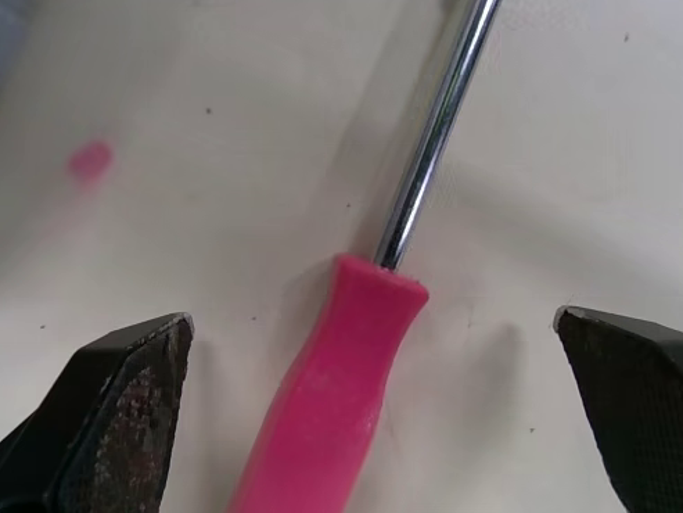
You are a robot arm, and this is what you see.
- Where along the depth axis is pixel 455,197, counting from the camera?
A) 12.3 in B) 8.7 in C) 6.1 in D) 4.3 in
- D
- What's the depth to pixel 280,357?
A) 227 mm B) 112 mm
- B
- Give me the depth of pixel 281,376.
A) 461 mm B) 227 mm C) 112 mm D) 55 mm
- C
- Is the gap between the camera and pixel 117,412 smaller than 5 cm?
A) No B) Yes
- A
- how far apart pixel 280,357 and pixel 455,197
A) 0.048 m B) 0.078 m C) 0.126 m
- A
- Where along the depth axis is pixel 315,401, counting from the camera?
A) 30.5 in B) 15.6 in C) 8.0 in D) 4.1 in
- D
